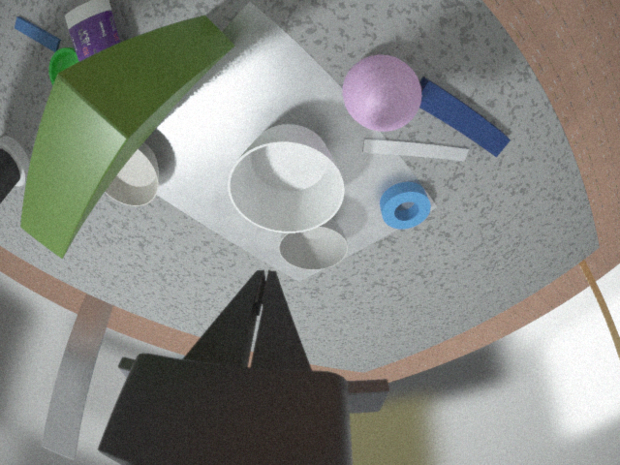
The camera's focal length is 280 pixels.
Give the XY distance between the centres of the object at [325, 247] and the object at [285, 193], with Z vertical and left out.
10.4 centimetres
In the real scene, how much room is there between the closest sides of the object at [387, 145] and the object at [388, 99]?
3.6 centimetres
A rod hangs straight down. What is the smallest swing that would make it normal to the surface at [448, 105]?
0°
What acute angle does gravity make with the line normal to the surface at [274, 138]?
80°
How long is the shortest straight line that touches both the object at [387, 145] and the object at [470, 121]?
1.4 centimetres
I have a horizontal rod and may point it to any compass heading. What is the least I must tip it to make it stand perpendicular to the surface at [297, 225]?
10°
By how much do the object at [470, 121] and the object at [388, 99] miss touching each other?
1.0 centimetres
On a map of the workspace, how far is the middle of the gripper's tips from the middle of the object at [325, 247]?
14.3 centimetres
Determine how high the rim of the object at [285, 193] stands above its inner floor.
5.5 centimetres
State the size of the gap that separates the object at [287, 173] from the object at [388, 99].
3.8 centimetres
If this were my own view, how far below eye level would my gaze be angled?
43°
